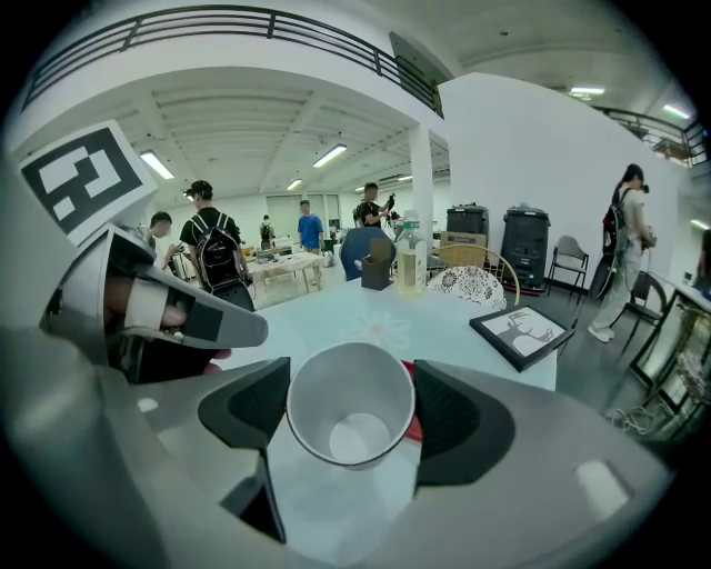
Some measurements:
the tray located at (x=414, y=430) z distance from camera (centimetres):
15
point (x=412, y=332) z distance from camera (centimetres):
32
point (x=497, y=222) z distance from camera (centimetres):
202
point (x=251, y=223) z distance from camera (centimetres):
490
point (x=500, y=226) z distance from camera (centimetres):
199
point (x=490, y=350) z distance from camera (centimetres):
24
